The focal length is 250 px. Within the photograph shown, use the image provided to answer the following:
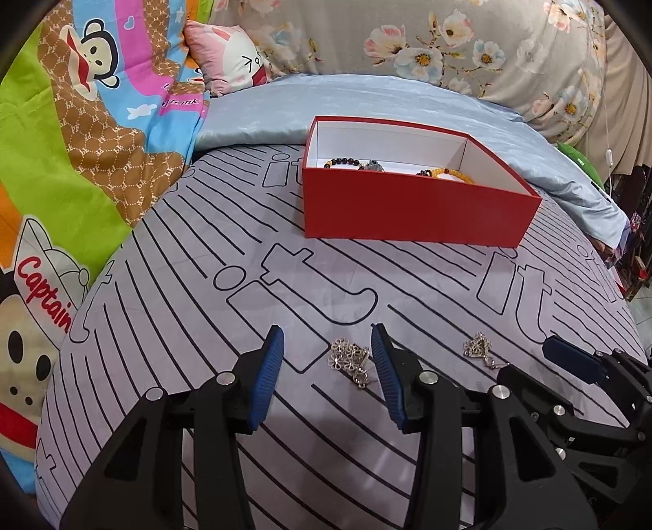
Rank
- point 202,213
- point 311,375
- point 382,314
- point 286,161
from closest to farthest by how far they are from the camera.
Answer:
1. point 311,375
2. point 382,314
3. point 202,213
4. point 286,161

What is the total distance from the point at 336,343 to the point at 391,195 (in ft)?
0.38

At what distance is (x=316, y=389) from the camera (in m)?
0.13

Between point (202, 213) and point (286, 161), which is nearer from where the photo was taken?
point (202, 213)

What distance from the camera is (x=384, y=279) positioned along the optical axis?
186 mm

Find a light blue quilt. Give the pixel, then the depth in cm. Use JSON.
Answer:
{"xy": [265, 118], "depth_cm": 38.2}

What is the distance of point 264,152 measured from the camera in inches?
13.84

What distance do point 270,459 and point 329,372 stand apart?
0.06 metres

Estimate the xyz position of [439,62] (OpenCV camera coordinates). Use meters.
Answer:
(0.497, -0.891, 0.750)

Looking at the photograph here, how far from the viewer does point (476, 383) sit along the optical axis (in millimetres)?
127

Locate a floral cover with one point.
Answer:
[448, 45]

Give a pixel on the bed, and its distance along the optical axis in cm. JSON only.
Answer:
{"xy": [171, 294], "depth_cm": 16.9}

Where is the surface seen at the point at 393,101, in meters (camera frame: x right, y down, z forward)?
(0.184, -0.450, 0.567)

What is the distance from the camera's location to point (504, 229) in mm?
199

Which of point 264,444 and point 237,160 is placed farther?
point 237,160

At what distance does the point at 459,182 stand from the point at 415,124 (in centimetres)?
18.5

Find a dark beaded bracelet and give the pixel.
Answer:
[344,161]

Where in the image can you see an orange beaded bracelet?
[448, 174]

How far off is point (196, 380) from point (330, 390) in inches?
3.23

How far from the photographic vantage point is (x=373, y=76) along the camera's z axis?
840 millimetres

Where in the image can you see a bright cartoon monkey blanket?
(82, 135)

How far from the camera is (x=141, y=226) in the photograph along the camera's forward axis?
0.742 feet

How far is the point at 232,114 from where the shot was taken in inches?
16.69
